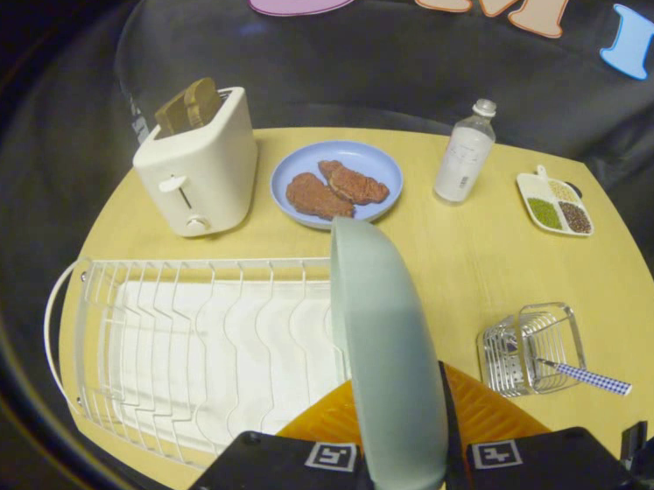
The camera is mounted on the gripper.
How far back from the lens is point (619, 372)?
[A] 44 mm
[B] 74 mm
[C] 209 mm
[D] 124 mm
[C] 209 mm

For this image, determine the depth of point (529, 262).
[A] 353 mm
[B] 561 mm
[A] 353 mm

Depth to point (200, 194), please.
[A] 217 mm
[B] 101 mm
[C] 148 mm
[D] 319 mm
[D] 319 mm

Given point (301, 176) and point (496, 451), return the one farther from the camera.
[A] point (496, 451)
[B] point (301, 176)
[B] point (301, 176)

what is distance of point (374, 163) to the camera
[A] 484 mm
[B] 1024 mm
[C] 108 mm
[D] 228 mm
[A] 484 mm

Could you estimate how far point (229, 432) is from the camera?
[A] 134 mm
[B] 235 mm
[C] 76 mm
[B] 235 mm

